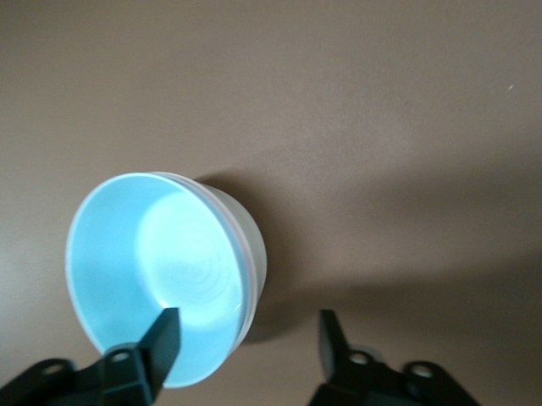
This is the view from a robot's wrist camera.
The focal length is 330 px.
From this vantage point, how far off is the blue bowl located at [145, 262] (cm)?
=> 23 centimeters
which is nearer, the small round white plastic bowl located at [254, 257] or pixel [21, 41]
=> the small round white plastic bowl located at [254, 257]
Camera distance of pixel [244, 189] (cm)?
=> 22 centimeters
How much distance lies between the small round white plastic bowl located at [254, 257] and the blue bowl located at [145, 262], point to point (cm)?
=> 9 centimeters
